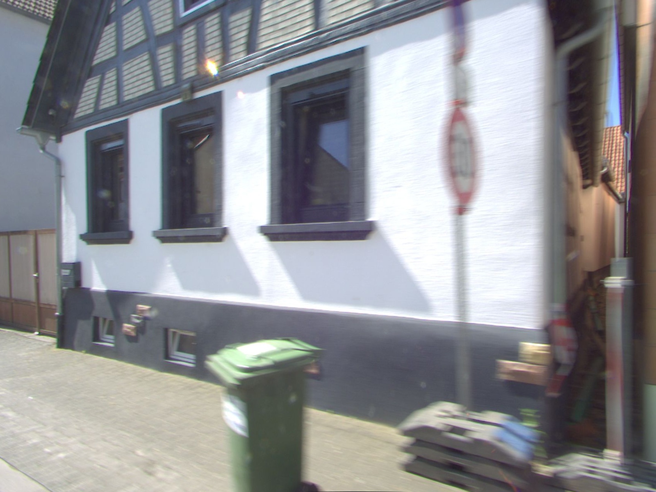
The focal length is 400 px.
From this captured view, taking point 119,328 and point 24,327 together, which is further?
point 24,327

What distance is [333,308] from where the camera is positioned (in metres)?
3.64

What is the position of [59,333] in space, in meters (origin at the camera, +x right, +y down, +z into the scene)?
(-4.13, 1.31, 6.47)

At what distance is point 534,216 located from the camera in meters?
2.67

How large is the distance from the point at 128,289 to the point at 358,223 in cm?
373

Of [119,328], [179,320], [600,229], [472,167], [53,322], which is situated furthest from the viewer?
[600,229]

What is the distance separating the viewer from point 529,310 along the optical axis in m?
2.69

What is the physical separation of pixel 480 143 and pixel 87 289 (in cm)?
589

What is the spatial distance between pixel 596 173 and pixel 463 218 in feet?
30.1

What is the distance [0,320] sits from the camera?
8.88 meters

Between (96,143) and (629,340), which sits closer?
(96,143)

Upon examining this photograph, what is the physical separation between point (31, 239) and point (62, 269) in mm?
2049

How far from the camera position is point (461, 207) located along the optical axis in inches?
97.4

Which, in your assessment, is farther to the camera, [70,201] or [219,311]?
[70,201]

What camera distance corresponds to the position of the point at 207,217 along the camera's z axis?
16.0ft

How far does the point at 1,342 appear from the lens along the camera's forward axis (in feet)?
23.3

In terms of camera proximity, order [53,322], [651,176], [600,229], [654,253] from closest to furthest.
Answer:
[654,253] → [651,176] → [53,322] → [600,229]

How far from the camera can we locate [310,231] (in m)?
3.67

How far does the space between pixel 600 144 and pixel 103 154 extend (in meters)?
8.03

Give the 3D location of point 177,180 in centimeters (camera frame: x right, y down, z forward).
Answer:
(-183, -77, 506)

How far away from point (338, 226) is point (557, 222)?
1744 millimetres

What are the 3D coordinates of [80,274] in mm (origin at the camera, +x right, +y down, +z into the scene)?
(-3681, 410, 6250)

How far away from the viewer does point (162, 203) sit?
16.8 ft
